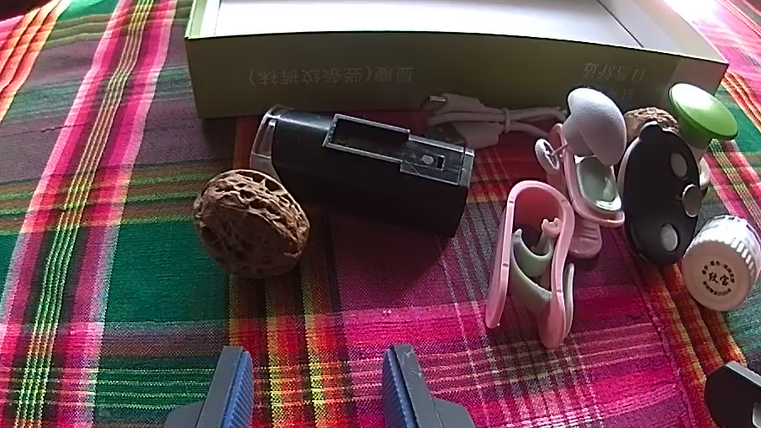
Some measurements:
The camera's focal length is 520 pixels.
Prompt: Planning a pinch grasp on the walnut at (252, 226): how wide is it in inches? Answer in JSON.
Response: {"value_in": 1.2}

